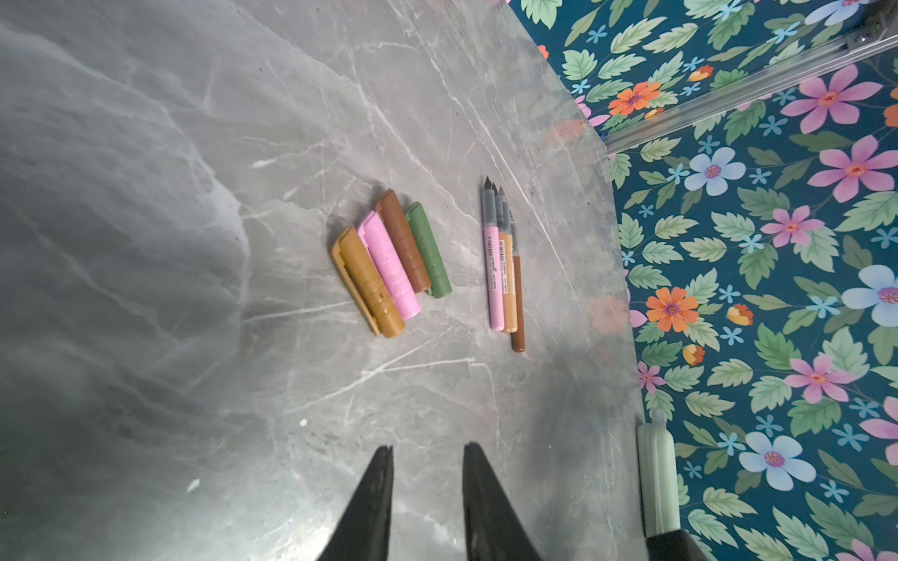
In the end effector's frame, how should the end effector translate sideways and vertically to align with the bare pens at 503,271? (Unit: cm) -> right 6 cm, then down 2 cm
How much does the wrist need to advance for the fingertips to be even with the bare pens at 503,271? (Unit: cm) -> approximately 18 cm
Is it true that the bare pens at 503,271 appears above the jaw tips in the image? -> yes
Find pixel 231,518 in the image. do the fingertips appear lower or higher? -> higher
